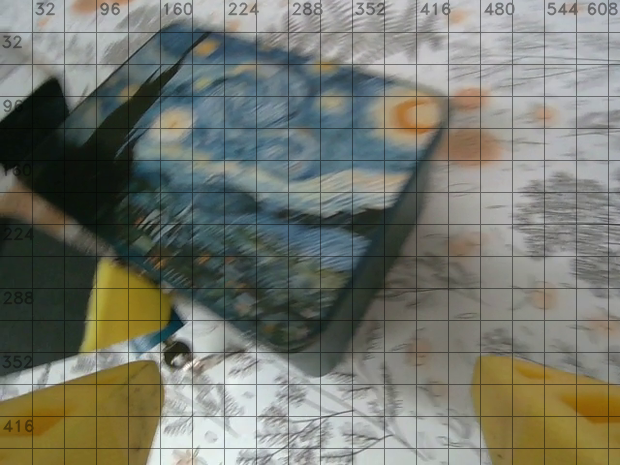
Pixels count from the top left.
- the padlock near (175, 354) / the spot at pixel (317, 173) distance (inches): 5.0
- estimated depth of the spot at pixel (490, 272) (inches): 7.9
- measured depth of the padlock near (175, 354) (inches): 8.0
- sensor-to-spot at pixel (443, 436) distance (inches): 6.9
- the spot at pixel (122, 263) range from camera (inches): 6.2
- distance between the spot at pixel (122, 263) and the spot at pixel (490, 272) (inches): 7.1
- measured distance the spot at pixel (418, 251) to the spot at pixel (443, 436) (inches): 3.7
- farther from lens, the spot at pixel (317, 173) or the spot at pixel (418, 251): spot at pixel (418, 251)
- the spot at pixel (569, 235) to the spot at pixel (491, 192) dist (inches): 1.8
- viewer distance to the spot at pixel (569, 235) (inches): 7.9
